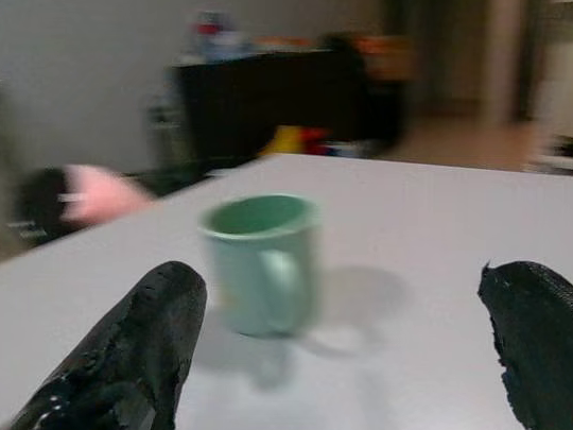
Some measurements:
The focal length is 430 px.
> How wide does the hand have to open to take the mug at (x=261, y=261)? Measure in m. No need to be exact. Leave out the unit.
0.07
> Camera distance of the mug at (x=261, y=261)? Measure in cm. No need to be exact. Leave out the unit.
27
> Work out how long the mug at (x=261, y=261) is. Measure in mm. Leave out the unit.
106
